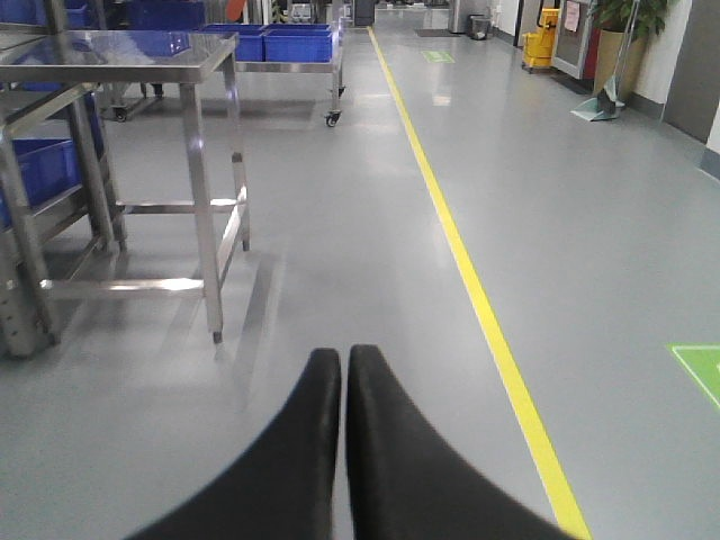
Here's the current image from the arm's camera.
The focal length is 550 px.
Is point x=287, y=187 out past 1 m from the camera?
yes
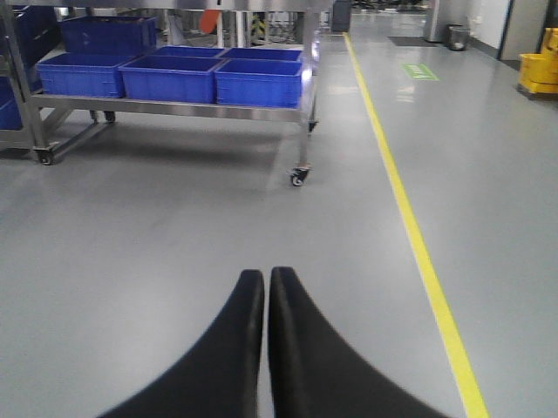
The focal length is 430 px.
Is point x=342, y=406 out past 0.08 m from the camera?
no
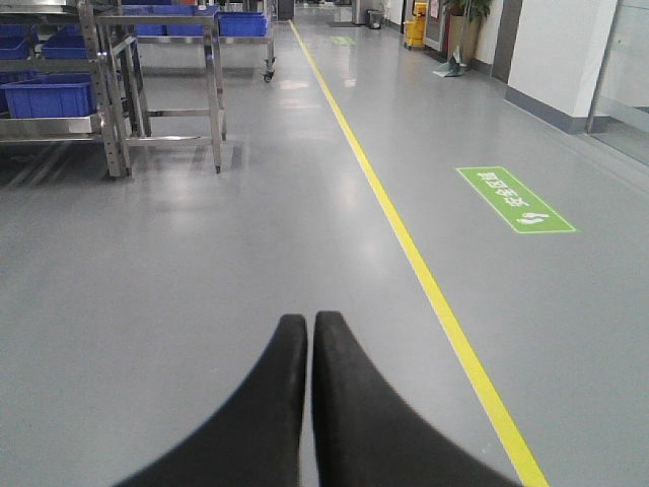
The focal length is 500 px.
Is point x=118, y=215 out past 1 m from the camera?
yes
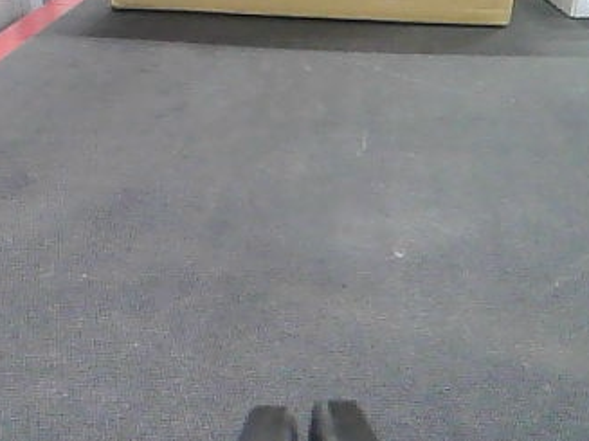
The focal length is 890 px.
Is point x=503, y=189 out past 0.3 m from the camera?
yes
